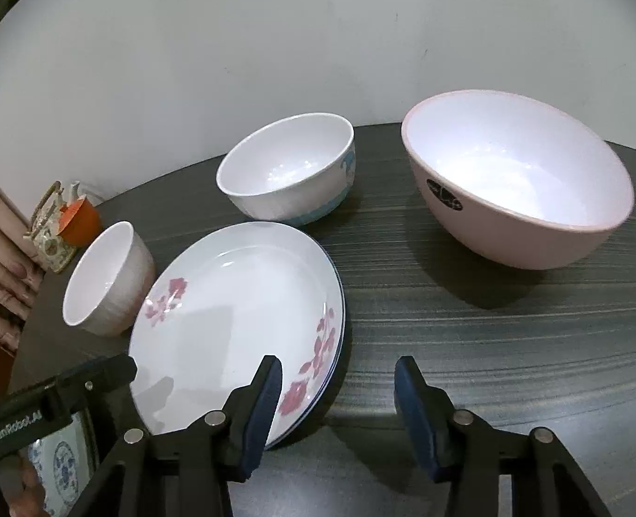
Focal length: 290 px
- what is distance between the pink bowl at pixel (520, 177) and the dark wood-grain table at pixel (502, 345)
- Looks like 0.130 metres.
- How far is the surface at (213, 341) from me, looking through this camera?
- About 0.193 metres from the camera.
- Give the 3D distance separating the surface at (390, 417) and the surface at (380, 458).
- The distance is about 0.025 metres.
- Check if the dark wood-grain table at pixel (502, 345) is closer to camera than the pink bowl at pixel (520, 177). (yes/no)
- Yes
